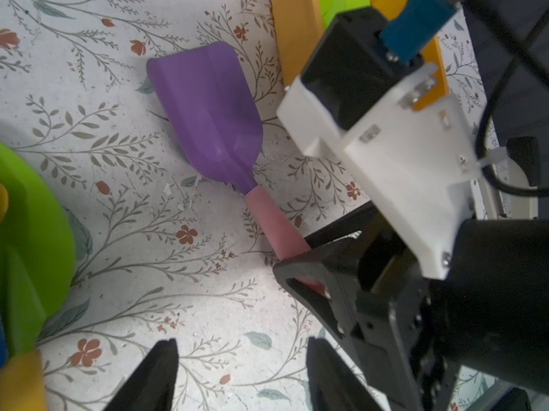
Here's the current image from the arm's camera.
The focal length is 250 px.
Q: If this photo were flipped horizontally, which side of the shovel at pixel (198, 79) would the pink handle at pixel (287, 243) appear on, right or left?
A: Left
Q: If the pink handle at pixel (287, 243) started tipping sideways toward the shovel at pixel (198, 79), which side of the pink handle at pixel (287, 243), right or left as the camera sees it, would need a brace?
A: Left
